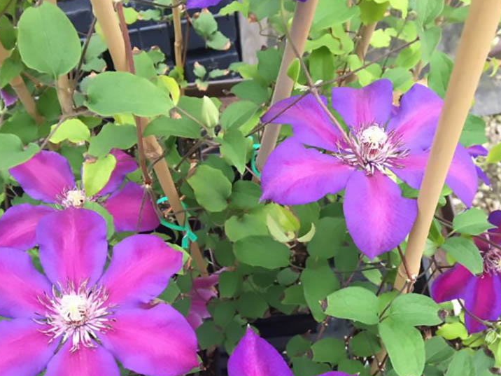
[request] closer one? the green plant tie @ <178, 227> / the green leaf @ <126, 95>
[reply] the green leaf
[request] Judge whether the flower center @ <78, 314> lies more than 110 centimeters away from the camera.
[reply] nope
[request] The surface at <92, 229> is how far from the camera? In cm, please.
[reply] 54.4 centimeters
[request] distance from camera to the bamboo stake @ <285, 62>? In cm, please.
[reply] 59.6 centimeters
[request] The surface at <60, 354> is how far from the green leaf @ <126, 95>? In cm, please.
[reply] 16.5 centimeters
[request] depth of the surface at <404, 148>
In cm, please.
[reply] 58.5 centimeters
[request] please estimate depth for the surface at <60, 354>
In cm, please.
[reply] 52.8 centimeters
